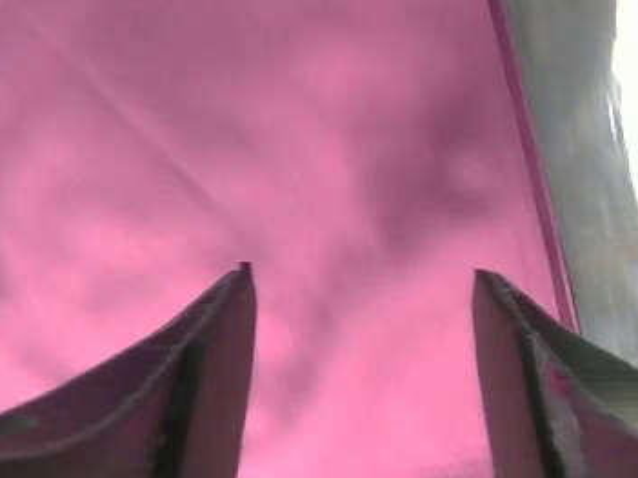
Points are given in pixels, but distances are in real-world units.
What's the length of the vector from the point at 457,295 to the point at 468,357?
1.9 centimeters
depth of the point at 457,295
19.2 centimeters
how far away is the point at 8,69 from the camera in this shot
20.0 centimeters
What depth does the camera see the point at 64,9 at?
18.9 centimeters
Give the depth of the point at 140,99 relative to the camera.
19.3 centimeters
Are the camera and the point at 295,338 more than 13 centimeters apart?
yes
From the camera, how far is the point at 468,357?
19.8 centimeters
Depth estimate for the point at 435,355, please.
20.1 centimeters
